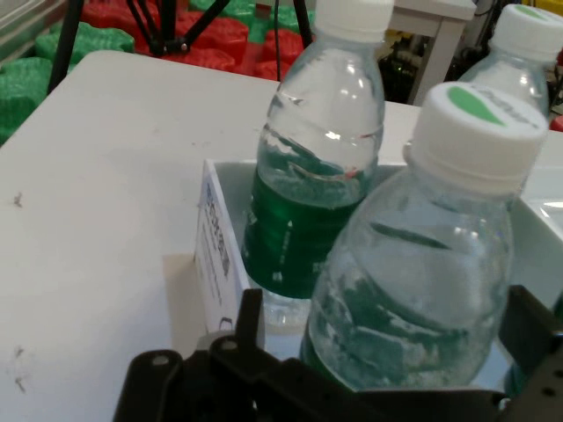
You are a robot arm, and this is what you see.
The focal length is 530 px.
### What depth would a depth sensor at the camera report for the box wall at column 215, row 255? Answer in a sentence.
Measured from the camera, the box wall at column 215, row 255 is 27.6cm away.

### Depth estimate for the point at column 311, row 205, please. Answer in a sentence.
The z-distance from the camera to the point at column 311, row 205 is 25.1cm.

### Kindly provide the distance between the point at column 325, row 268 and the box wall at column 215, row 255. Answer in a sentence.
The box wall at column 215, row 255 lies at a distance from the point at column 325, row 268 of about 10.8cm.

